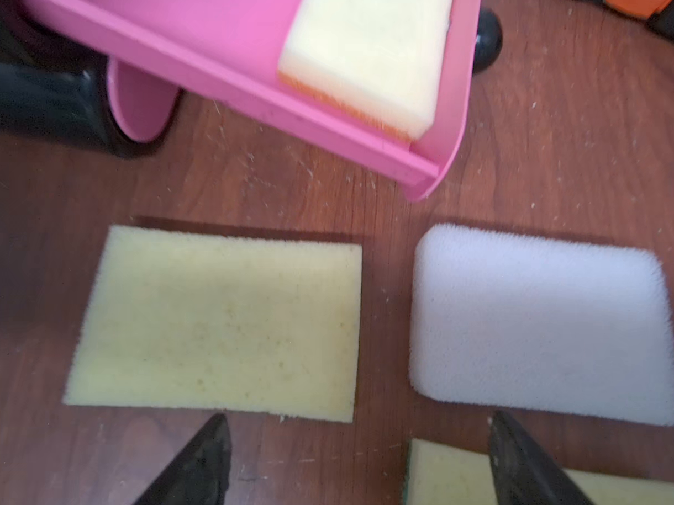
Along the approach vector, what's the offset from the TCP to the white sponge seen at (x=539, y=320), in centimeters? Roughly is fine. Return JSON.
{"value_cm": 7}
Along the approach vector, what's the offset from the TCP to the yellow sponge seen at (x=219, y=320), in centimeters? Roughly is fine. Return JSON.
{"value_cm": 7}
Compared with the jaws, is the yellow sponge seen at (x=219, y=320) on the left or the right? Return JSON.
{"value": "left"}
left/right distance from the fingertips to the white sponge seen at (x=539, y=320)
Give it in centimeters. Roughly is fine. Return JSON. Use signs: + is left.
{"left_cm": -8}
